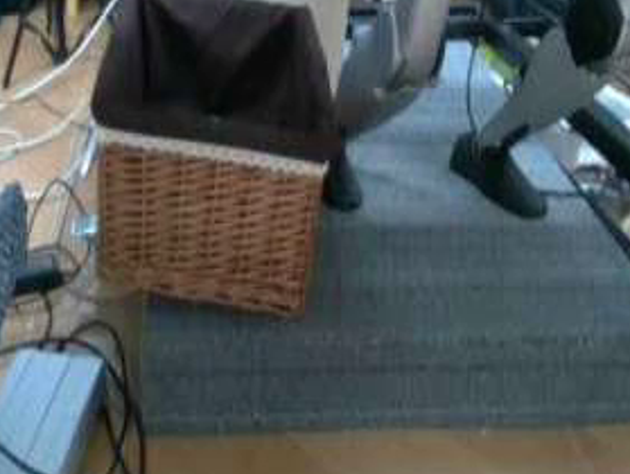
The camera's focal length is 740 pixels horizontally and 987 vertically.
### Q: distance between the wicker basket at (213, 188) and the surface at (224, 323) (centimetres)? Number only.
15.1

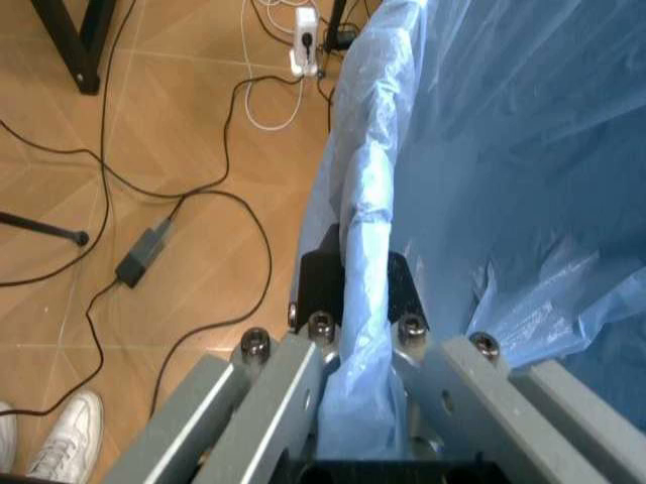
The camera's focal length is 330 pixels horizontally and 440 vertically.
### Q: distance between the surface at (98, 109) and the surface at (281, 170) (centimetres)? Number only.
61.6

